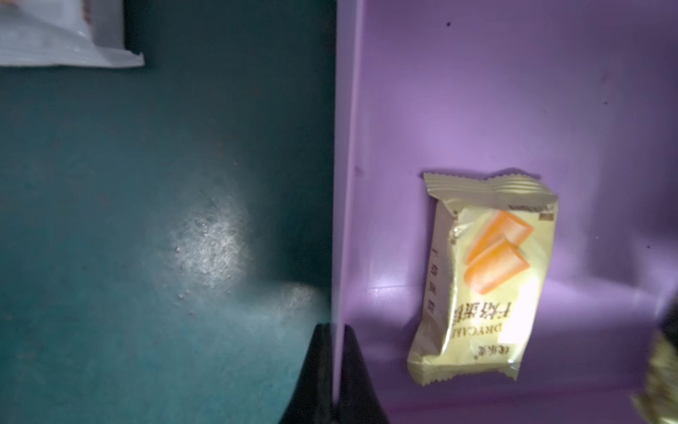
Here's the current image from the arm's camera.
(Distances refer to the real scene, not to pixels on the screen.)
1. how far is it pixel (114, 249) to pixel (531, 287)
0.17 metres
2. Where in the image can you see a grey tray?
not in this picture
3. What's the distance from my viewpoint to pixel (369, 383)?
0.07 metres
